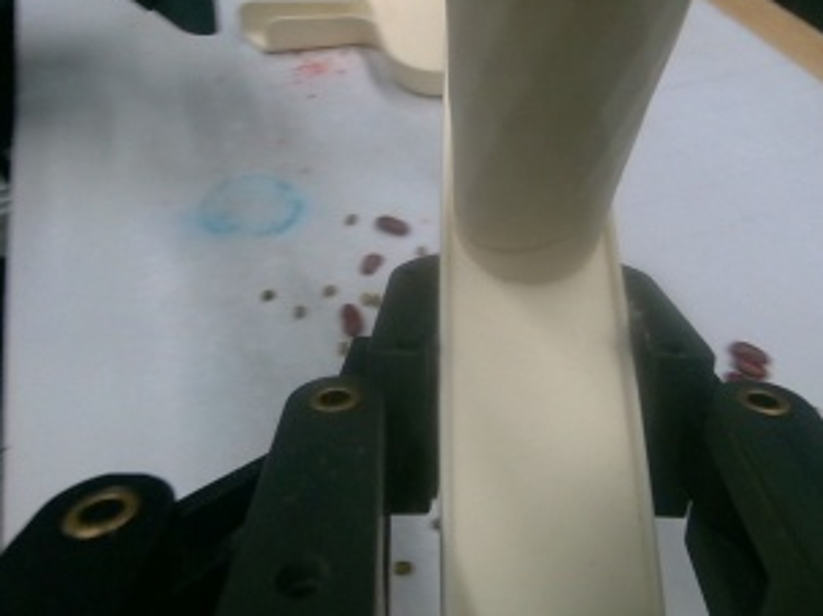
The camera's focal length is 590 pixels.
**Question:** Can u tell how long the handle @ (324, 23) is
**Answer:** I'd put the handle @ (324, 23) at 8.3 centimetres.

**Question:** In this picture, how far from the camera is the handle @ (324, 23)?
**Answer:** Approximately 37.7 centimetres.

